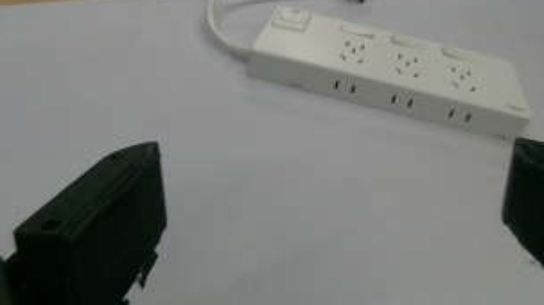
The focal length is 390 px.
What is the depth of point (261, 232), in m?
0.206
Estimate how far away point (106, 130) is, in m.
0.246
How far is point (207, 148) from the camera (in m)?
0.247
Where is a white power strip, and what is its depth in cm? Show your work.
Location: (426, 79)
Edges: (257, 37), (527, 105)
Size in pixels = √((527 - 257)² + (105 - 37)²) = 278 px
Actual size ≈ 21.1 cm
Distance from the camera = focal length × actual size / size in pixels = 390 × 21.1 / 278 = 29.6 cm
